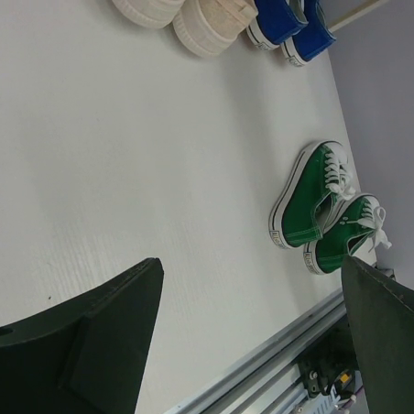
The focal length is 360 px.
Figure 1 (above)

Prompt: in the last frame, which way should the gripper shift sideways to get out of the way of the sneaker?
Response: Left.

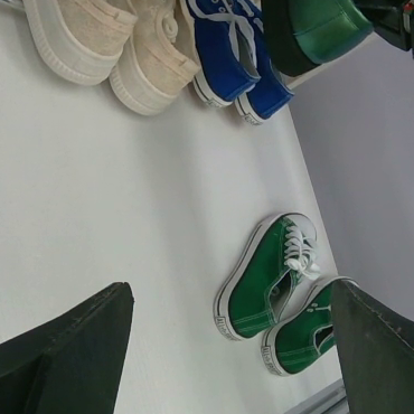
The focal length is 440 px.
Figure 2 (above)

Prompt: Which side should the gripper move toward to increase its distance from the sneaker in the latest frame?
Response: Left.

